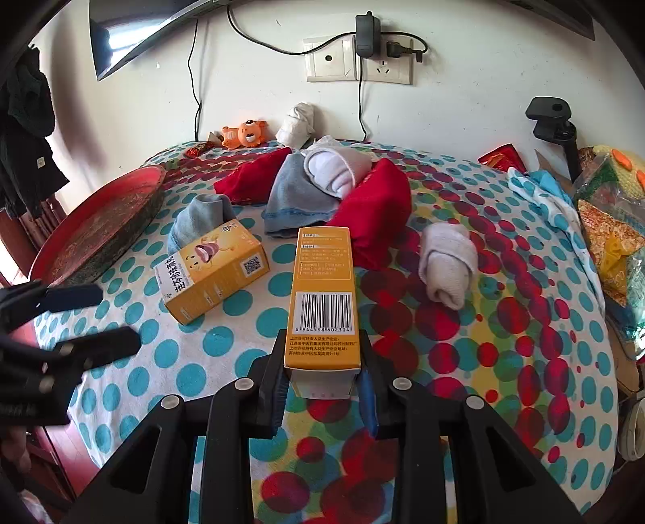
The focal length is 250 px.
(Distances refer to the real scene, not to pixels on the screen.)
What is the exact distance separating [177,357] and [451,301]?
0.634 ft

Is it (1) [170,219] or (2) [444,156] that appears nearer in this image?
(1) [170,219]

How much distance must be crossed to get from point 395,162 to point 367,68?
6.53 inches

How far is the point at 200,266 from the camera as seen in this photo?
0.556ft

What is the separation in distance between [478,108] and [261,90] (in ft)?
1.259

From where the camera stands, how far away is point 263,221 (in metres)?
0.251

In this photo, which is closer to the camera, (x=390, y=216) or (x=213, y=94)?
(x=390, y=216)

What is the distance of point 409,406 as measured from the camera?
0.217 ft

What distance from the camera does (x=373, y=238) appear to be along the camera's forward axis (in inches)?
6.60

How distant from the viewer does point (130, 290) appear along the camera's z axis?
20.1cm

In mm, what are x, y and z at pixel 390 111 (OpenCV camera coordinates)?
(113, -269, 336)

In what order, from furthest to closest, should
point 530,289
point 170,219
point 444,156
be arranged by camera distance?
point 444,156
point 170,219
point 530,289

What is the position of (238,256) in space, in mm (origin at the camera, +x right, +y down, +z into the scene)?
(-60, -12, 173)

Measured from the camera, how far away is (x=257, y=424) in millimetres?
65

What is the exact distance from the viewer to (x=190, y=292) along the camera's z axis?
158 mm

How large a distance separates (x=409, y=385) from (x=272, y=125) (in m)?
0.487

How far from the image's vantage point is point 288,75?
330 millimetres

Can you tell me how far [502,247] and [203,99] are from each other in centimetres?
59.2

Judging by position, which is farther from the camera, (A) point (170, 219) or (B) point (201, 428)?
(A) point (170, 219)

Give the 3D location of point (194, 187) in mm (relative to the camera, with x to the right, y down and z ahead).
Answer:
(-199, -135, 336)

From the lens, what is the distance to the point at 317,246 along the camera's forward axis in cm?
13.2

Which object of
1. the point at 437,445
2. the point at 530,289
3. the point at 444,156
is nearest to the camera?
the point at 437,445

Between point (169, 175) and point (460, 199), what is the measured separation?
49.0 centimetres
